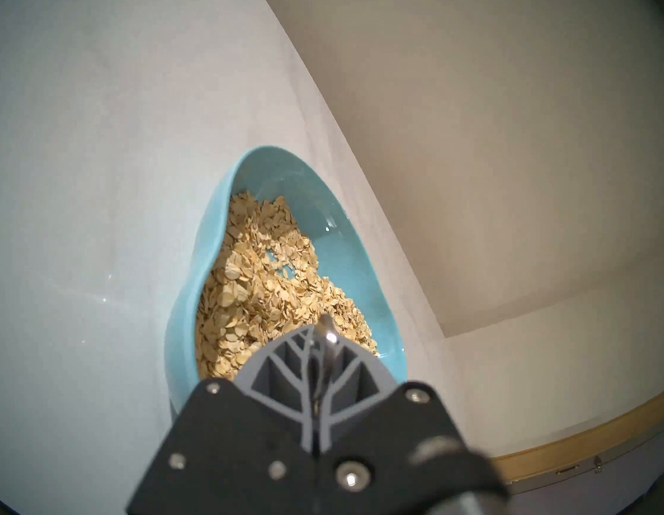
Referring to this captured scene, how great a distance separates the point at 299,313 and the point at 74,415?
127mm

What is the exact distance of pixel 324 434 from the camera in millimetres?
63

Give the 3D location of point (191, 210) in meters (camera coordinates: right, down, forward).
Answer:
(-0.082, -0.027, 0.160)

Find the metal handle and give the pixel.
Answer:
(326, 333)

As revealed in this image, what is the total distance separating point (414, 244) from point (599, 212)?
0.710 meters

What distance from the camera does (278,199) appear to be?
22.5 cm

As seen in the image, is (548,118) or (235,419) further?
(548,118)

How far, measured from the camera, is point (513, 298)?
4.029 ft

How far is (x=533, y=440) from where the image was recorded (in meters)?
0.919

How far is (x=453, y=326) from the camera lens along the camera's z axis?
1361 mm

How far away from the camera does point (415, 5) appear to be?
651 mm

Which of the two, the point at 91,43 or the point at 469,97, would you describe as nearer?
the point at 91,43

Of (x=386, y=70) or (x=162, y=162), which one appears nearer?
(x=162, y=162)

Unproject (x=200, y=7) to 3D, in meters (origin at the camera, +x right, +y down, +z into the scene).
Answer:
(-0.146, -0.282, 0.266)

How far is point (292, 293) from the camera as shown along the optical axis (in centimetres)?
19.8

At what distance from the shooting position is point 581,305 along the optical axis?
1.141 m

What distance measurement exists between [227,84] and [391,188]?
2.561 ft

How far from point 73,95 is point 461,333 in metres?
1.555
